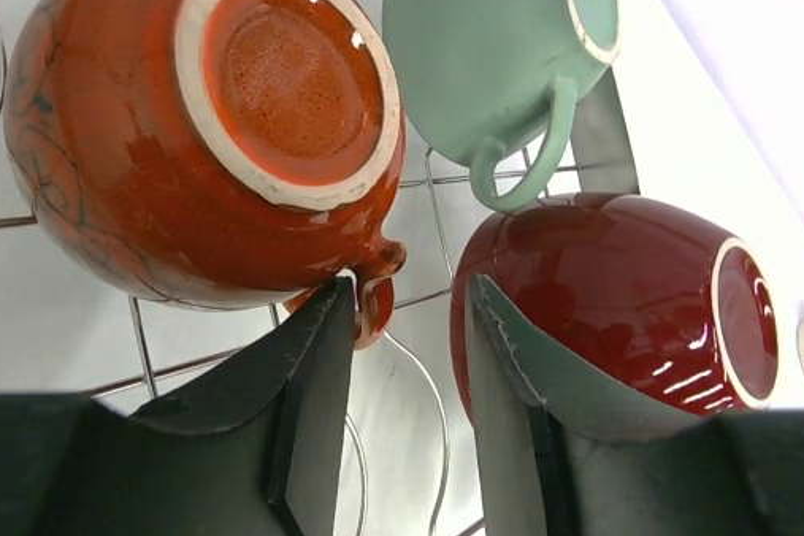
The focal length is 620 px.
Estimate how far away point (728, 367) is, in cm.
18.0
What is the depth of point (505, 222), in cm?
22.9
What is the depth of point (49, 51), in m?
0.098
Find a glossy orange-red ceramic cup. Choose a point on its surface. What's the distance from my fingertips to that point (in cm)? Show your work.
Where the fingertips would meet: at (406, 292), depth ≈ 14.9 cm
Glossy orange-red ceramic cup: at (206, 132), depth ≈ 9.7 cm
Ahead = object depth - fingertip depth = 9.7 - 14.9 = -5.2 cm
Right of the fingertips ≈ -3.2 cm
Down from the fingertips ≈ -3.2 cm
Straight-line distance = sqrt(ahead^2 + right^2 + down^2) = sqrt((-5.2)^2 + (-3.2)^2 + (-3.2)^2) = 6.9 cm
